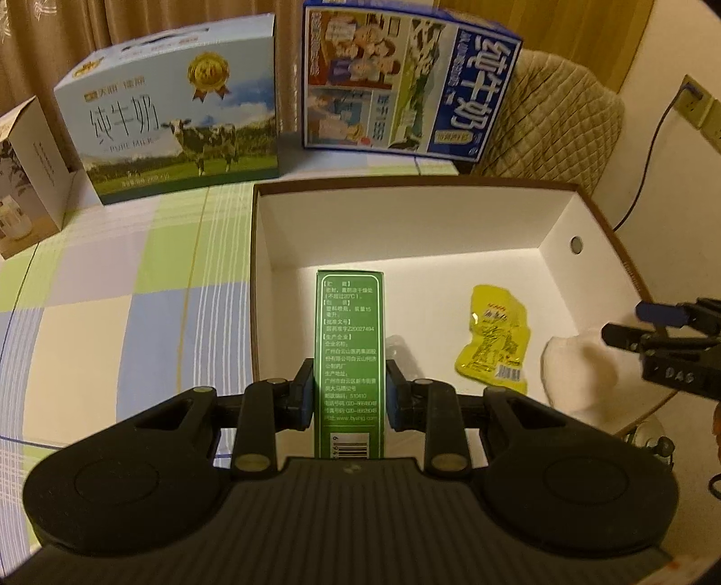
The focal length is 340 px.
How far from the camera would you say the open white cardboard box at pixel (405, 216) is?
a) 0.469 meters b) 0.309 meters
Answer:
b)
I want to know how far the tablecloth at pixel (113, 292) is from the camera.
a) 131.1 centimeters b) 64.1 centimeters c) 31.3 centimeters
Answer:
c)
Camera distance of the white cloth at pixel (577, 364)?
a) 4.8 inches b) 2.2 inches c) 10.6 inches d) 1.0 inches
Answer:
c)
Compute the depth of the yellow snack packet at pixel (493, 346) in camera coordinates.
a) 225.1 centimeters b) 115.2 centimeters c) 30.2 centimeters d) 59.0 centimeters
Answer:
c)
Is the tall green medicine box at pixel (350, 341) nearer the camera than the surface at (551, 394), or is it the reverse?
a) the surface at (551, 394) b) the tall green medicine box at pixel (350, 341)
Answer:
b)
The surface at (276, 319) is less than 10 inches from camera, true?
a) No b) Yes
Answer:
a)
